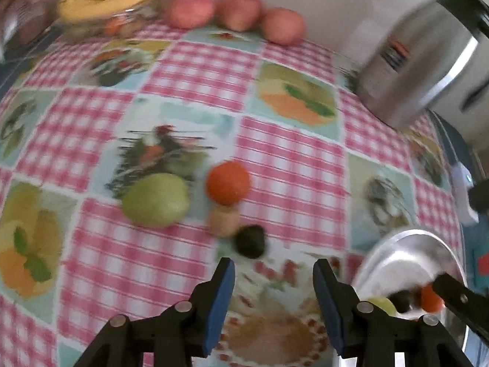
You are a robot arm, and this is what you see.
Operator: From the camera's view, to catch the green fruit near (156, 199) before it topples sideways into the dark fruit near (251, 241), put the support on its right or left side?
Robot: right
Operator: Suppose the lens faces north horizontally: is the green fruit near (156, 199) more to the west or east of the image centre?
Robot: west
